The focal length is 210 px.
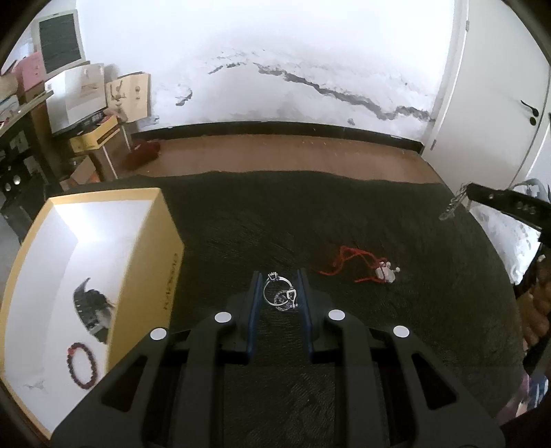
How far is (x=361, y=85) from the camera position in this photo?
1.19 m

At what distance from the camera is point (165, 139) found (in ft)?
4.62

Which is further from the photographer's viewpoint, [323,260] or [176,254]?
[323,260]

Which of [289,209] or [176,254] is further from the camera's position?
[289,209]

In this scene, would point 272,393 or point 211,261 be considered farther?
point 211,261

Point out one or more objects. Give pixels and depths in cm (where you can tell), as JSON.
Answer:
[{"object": "monitor", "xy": [61, 40]}, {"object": "open yellow box", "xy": [165, 241], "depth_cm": 21.5}, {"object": "dark bead bracelet", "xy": [80, 365]}, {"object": "white pendant", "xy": [386, 273], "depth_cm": 26.5}, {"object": "chain", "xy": [451, 205]}, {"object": "dark cloth", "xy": [344, 214], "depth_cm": 34.4}]

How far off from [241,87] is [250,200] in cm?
123.0

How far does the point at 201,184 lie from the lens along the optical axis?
374 mm

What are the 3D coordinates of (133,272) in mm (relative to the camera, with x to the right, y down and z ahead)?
(-120, 42, 144)

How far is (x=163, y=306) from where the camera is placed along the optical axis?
195 millimetres

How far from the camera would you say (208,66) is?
3.447 ft

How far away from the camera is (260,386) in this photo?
0.17m

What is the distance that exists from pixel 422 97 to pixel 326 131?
0.92m

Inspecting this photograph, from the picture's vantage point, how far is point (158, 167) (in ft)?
3.84

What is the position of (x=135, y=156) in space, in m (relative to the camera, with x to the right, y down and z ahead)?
(-0.946, -0.443, 1.134)

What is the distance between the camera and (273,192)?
1.207 feet

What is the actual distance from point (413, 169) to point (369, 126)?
1.578 feet

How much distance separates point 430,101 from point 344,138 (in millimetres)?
901
